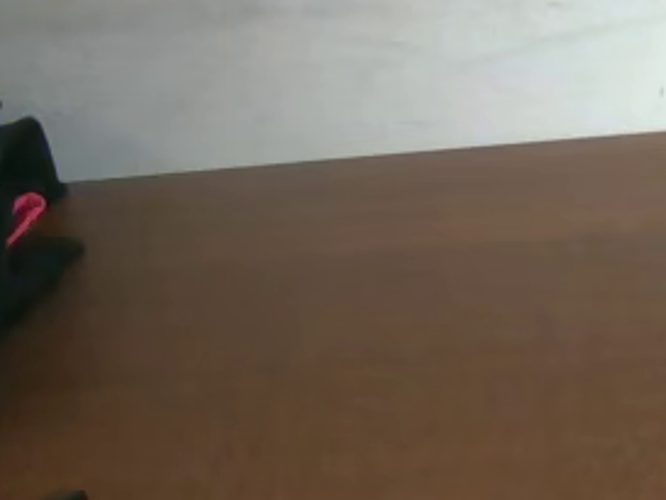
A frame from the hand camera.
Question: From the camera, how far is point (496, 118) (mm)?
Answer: 609 mm

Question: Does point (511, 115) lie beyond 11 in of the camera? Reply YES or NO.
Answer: YES

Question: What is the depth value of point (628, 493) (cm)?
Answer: 30.1 cm

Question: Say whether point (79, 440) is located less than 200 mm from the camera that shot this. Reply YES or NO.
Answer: NO

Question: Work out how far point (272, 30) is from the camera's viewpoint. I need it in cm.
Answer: 60.8 cm

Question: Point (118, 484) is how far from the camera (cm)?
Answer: 36.8 cm

